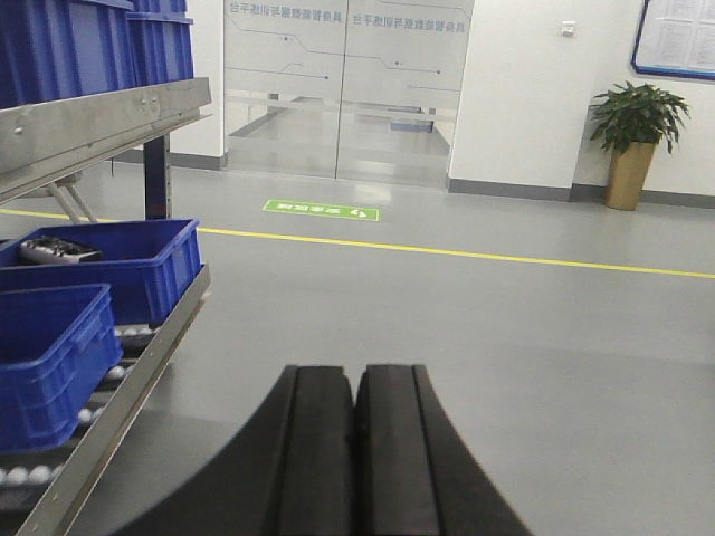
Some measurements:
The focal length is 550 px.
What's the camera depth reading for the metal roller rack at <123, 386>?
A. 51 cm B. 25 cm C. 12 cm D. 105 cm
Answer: D. 105 cm
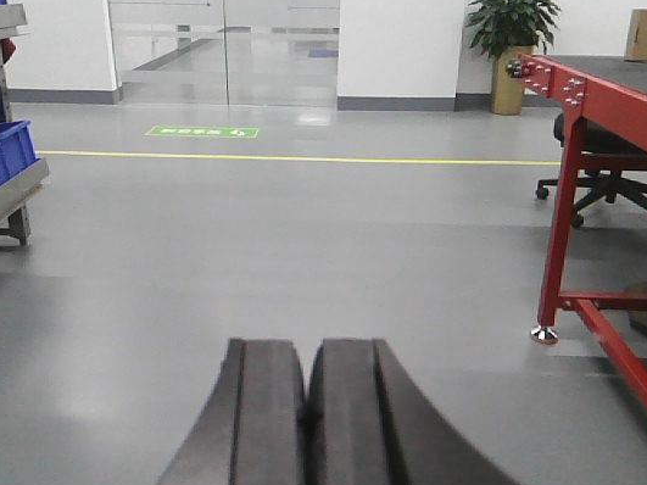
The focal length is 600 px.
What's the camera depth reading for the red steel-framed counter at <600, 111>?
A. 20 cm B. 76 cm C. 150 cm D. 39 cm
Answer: C. 150 cm
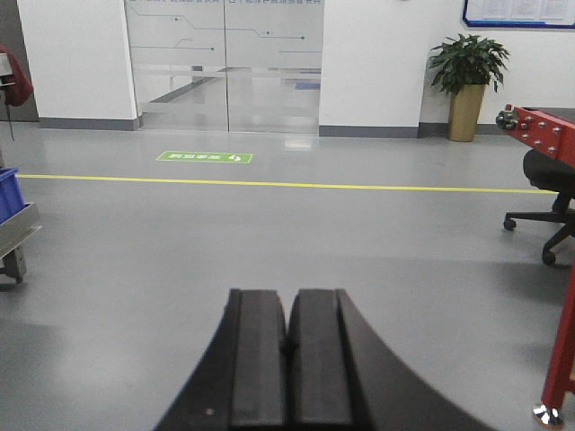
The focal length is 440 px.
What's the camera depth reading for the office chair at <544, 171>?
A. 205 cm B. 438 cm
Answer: A. 205 cm
